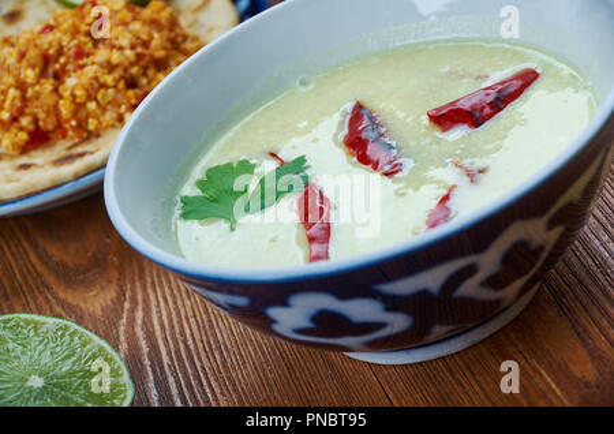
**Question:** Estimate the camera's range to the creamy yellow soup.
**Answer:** 0.375 metres

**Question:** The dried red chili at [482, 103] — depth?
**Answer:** 0.369 metres

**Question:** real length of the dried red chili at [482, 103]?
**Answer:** 0.035 metres

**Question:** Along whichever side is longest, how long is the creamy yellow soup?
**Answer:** 0.132 metres

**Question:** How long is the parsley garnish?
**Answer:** 0.040 metres

